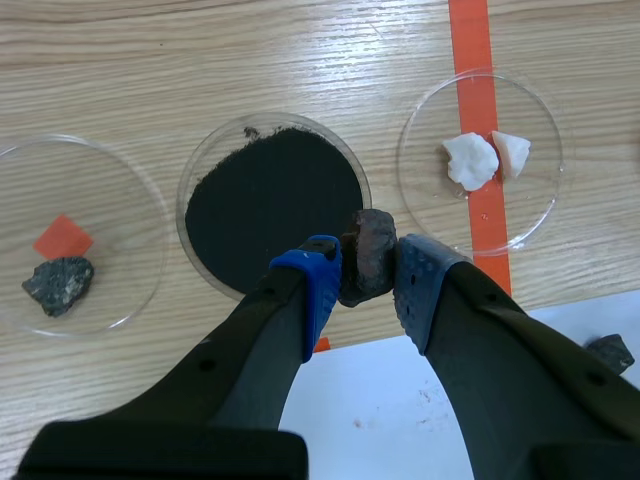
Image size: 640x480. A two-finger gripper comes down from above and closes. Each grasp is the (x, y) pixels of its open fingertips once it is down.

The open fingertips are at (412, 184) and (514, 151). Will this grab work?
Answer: No

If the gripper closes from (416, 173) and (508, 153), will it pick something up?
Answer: No

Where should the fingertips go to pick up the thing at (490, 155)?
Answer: [[455, 113], [470, 212]]

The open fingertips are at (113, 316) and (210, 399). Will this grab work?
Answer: No

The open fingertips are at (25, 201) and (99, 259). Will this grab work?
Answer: No

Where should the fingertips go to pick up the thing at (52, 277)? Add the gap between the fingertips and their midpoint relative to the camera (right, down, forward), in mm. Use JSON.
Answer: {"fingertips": [[36, 243], [102, 315]], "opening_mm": 42, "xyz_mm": [-114, 15, 175]}

